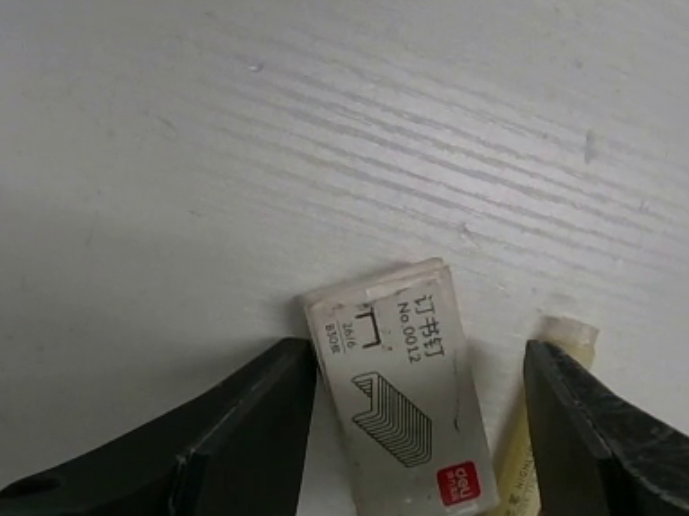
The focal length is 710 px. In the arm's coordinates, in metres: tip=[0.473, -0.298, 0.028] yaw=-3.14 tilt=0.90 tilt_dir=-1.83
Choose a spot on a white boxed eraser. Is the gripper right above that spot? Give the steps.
White boxed eraser: pixel (389, 338)
Spot straight below the gripper: (416, 354)
Gap right in the image ≈ -0.007 m
Gap up in the image ≈ 0.004 m
Image right, in the arm's axes = (cos(yaw), sin(yaw)) = (cos(-3.14), sin(-3.14)) = (-1.000, -0.002)
Image up, in the arm's axes = (-sin(yaw), cos(yaw)) = (0.002, -1.000)
Move = gap right × image right + gap up × image up = -0.007 × (-1.000, -0.002) + 0.004 × (0.002, -1.000) = (0.007, -0.004) m
New position = tip + move = (0.473, -0.298) + (0.007, -0.004) = (0.480, -0.302) m
Distance to move = √(0.007² + (-0.004)²) = 0.008 m
Lined up (within 0.02 m)? 0.008 < 0.02, so yes
